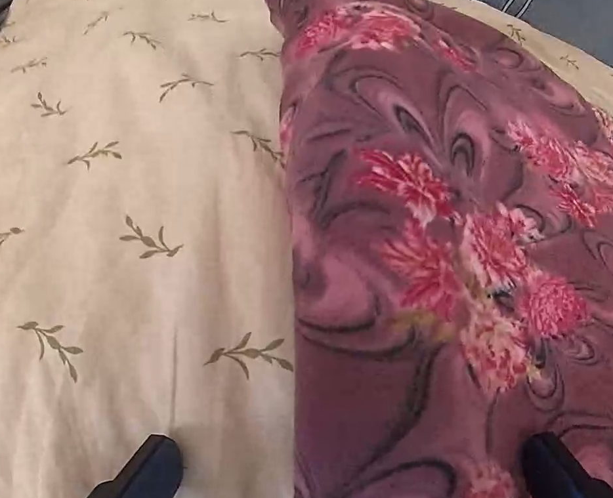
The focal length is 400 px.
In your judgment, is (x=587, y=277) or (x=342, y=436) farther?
(x=587, y=277)

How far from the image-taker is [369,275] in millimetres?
85

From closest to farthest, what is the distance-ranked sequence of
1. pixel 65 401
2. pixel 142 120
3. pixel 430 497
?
1. pixel 430 497
2. pixel 65 401
3. pixel 142 120

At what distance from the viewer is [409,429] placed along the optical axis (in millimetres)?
76

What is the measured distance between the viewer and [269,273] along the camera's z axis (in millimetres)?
126

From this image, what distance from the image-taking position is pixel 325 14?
132 mm

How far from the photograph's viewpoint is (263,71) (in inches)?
6.77

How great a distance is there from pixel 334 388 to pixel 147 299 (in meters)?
0.07

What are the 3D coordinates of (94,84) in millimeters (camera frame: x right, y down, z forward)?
(-95, -77, 153)

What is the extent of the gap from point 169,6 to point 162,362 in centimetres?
19.1

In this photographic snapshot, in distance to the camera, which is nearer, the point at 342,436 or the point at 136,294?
the point at 342,436

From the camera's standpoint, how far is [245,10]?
19.8cm

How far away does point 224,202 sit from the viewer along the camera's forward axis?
13.4 cm

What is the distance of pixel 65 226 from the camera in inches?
4.81

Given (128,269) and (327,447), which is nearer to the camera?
(327,447)

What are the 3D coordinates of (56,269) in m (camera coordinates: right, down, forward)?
(-0.082, 0.003, 0.115)

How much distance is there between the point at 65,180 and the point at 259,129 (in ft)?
0.25

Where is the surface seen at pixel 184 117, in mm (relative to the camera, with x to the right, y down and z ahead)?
(-49, -53, 151)

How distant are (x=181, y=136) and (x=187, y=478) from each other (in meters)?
0.12

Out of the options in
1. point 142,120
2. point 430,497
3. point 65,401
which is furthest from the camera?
point 142,120

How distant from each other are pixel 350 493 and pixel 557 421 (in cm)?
6.8

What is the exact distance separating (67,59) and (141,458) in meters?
0.18

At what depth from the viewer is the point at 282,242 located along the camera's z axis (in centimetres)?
13.1
